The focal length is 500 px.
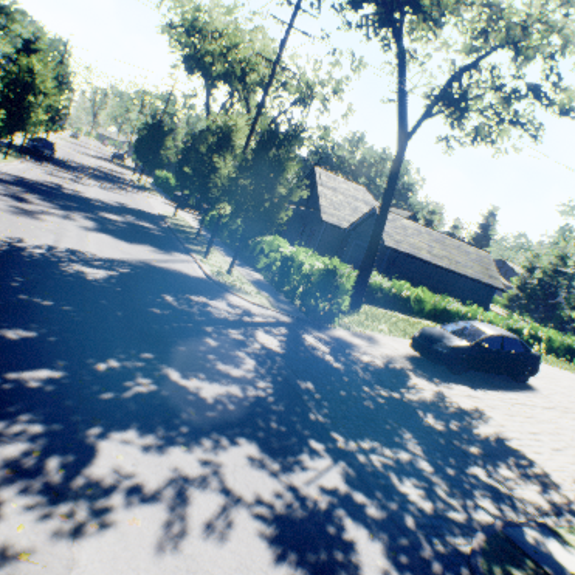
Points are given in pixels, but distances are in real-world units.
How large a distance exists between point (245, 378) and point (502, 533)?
525 cm

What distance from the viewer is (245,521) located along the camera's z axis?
6.14m

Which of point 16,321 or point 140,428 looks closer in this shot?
point 140,428

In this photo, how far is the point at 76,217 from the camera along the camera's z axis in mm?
20813

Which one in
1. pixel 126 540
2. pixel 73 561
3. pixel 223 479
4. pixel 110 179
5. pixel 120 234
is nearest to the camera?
pixel 73 561

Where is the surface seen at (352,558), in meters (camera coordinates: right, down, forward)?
(0.79, 3.20, 6.20)

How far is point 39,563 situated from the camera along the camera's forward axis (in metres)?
4.60

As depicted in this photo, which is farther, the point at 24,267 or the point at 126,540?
the point at 24,267

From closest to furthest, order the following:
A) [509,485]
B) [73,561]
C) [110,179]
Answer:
[73,561], [509,485], [110,179]

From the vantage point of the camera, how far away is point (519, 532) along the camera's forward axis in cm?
822

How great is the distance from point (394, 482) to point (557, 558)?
2.61 meters

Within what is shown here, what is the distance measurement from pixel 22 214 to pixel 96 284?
22.6 feet

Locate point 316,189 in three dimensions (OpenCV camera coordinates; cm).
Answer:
(264, -877, 4317)

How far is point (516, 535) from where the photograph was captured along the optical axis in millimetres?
8080

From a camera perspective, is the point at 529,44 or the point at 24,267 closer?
the point at 24,267

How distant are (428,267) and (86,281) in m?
25.7

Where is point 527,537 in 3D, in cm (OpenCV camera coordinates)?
(384, 393, 817)

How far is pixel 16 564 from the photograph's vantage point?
14.8ft

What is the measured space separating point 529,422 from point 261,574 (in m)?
11.2

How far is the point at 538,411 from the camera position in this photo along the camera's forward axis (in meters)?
15.2

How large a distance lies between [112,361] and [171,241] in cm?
1592

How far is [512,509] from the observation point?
9135mm

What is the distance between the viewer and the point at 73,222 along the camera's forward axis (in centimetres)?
1958
